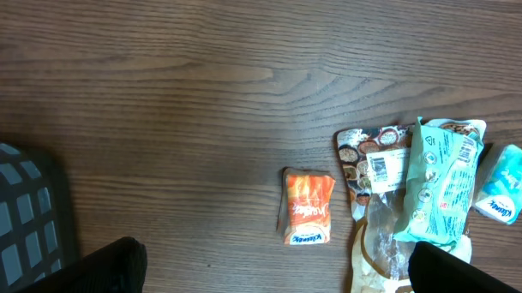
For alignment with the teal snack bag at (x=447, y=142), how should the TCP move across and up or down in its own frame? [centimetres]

right by 16; down by 3

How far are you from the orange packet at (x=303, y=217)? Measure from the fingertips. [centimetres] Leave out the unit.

18

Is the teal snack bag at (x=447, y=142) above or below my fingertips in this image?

above

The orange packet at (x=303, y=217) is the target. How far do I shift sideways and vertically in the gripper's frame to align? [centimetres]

right by 3; down by 10

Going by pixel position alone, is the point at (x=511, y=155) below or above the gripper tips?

above

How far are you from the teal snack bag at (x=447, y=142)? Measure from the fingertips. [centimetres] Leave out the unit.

24

